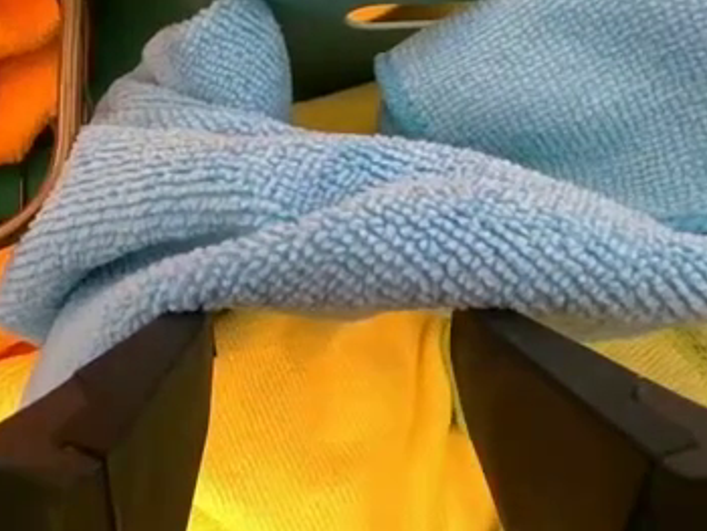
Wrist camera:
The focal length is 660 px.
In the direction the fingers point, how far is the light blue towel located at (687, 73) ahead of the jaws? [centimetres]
1.8 cm
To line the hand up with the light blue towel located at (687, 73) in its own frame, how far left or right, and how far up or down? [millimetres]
Right 61 mm, up 40 mm
